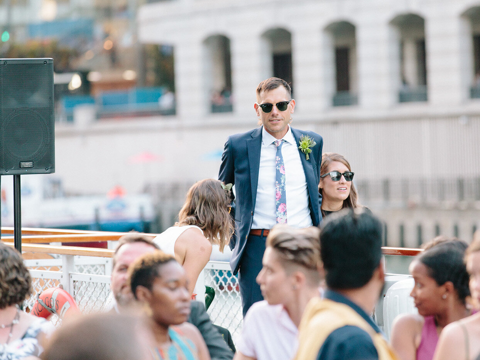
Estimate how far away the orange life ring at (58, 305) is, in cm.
905.5
